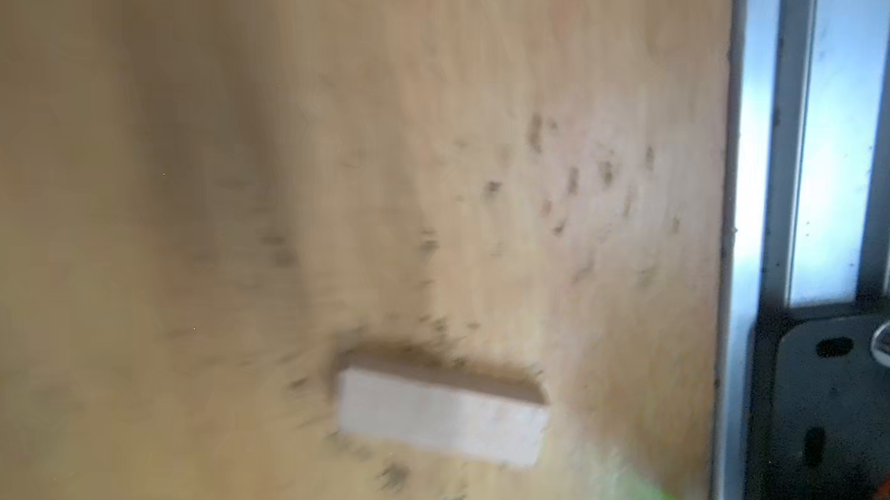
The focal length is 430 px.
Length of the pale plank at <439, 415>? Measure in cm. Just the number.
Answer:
7
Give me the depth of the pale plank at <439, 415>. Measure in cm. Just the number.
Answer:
15
